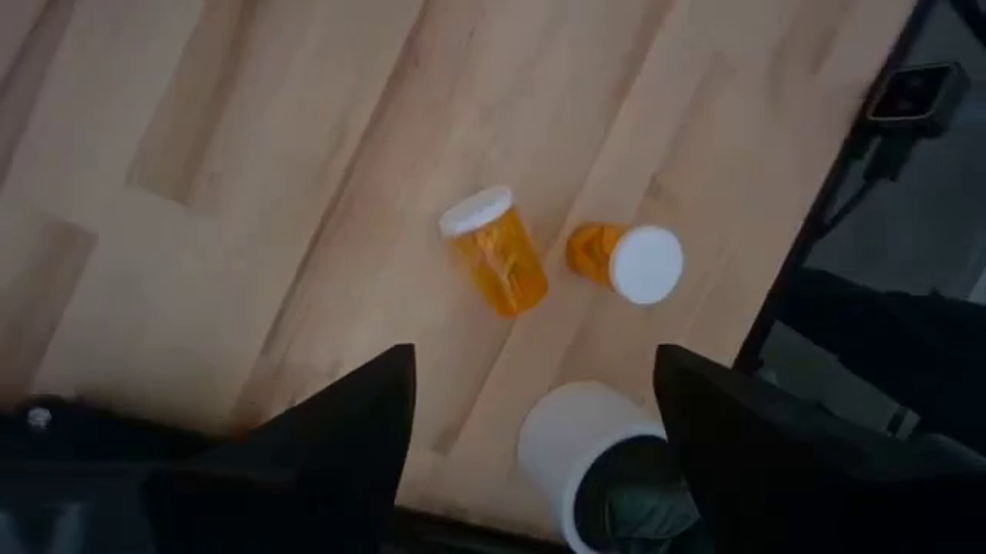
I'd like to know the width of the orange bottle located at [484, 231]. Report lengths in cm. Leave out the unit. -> 3.9
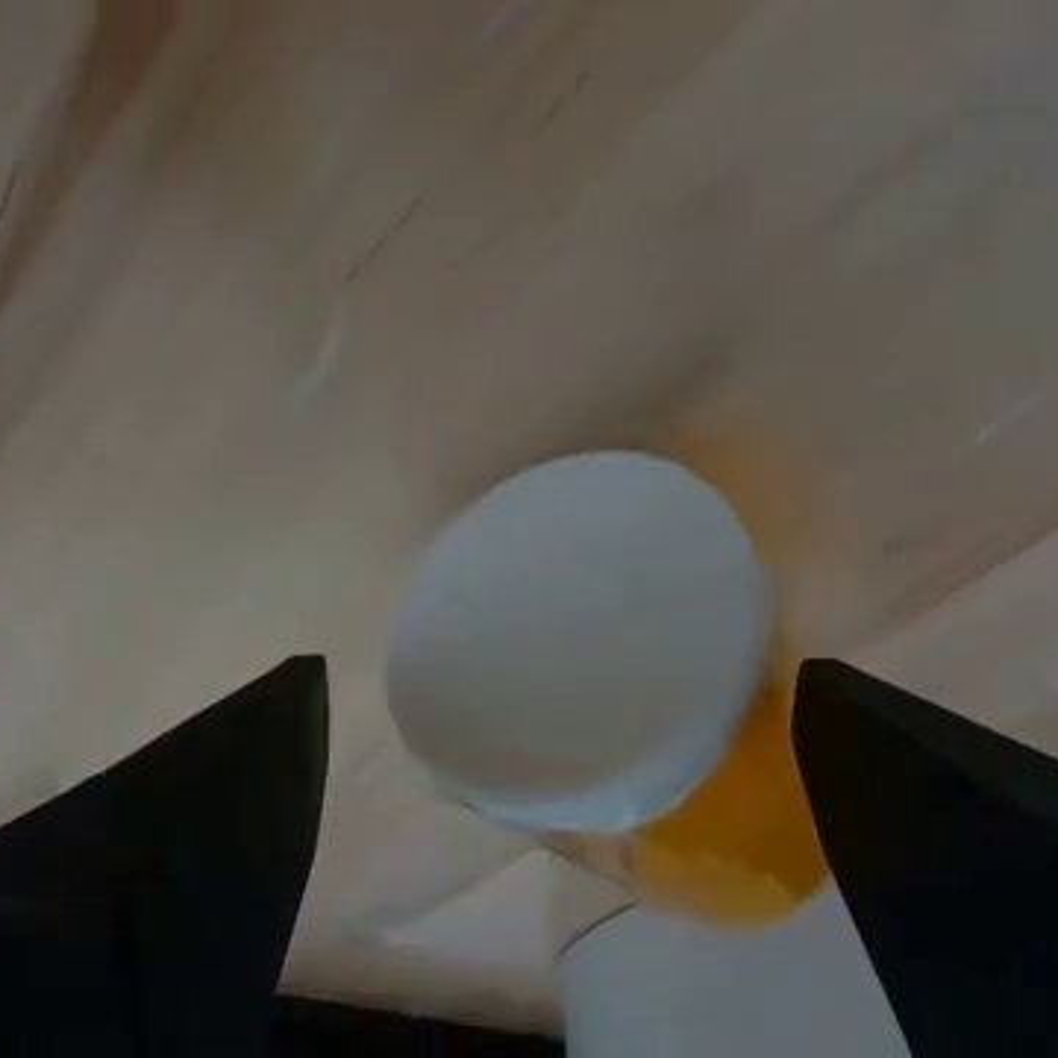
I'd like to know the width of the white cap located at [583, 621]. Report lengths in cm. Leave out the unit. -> 4.0
